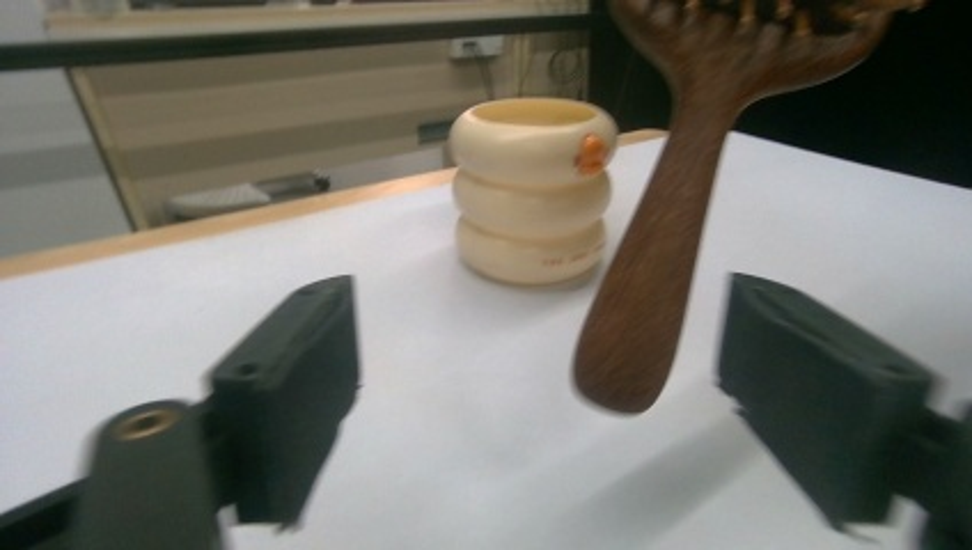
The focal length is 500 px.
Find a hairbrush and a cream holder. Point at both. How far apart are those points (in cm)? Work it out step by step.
Hairbrush: at (737, 51), depth ≈ 15.1 cm
Cream holder: at (530, 143), depth ≈ 26.3 cm
Gap in the image plane ≈ 5.3 cm
Depth gap = 26.3 - 15.1 = 11.2 cm
Straight-line distance = √(gap in the image plane² + depth gap²) = √(5.3² + 11.2²) = 12.4 cm
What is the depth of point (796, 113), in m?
0.908
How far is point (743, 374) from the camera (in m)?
0.091
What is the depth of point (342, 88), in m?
1.369
